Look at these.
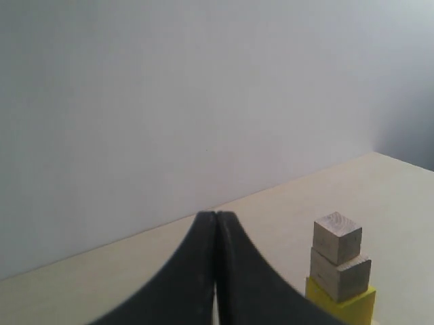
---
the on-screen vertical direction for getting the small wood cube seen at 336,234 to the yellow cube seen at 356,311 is down
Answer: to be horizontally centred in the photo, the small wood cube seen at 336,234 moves left.
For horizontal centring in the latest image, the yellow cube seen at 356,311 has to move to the left.
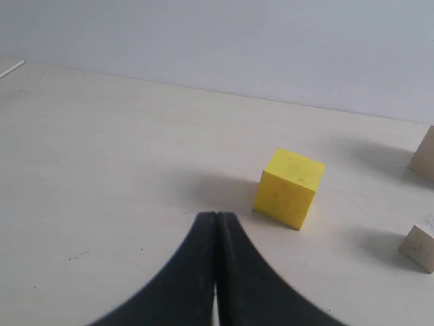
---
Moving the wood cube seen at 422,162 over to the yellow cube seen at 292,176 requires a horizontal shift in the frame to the left.
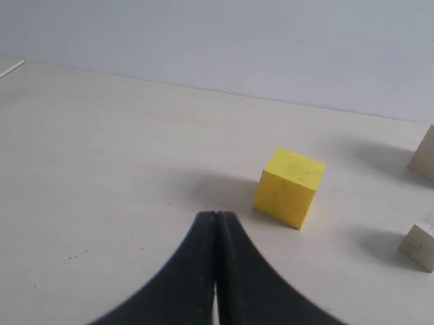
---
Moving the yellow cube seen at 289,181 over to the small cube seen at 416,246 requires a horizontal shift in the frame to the right.
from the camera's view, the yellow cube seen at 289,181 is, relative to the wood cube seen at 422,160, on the left.
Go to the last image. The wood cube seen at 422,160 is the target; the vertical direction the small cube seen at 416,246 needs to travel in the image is up.
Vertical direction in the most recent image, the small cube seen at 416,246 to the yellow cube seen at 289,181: up.
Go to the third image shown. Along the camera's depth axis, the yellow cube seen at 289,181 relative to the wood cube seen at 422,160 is closer.
